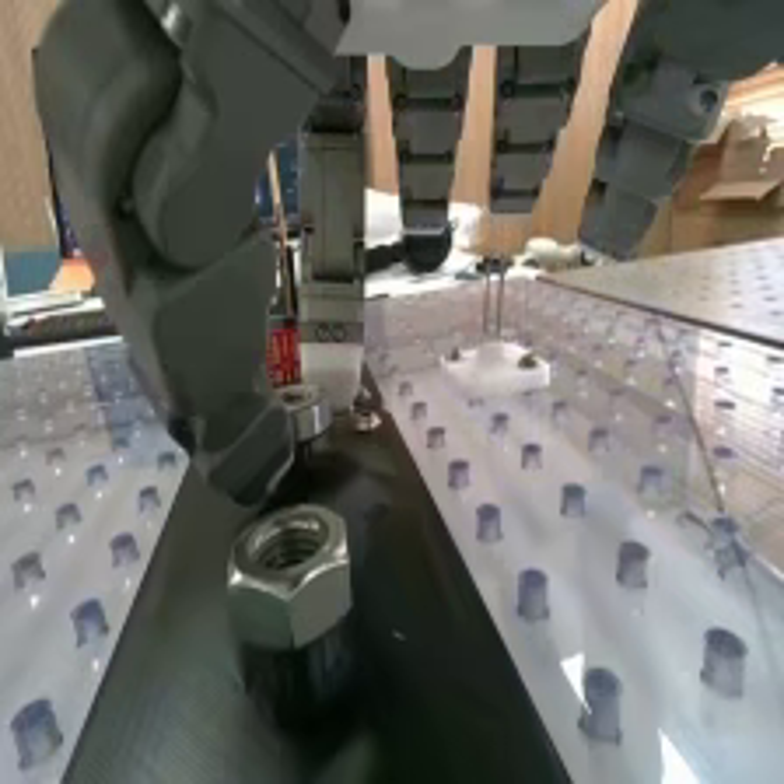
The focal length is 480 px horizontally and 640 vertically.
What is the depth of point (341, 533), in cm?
7.9
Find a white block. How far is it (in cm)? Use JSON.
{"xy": [495, 369], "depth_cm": 20.4}
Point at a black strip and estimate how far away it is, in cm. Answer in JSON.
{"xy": [418, 673], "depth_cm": 7.8}
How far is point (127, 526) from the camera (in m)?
0.143
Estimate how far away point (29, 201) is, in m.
2.406
